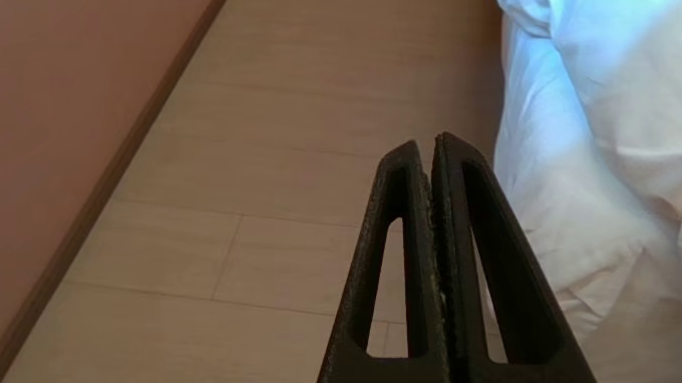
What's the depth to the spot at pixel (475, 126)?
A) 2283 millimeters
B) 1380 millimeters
B
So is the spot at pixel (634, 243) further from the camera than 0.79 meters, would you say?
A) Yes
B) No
B
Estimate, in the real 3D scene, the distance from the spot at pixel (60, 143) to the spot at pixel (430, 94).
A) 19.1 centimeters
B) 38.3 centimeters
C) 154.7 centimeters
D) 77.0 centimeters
D
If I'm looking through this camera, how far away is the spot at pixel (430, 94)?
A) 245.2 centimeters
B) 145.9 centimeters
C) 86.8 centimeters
B
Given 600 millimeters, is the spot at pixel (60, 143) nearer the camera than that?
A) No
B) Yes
A
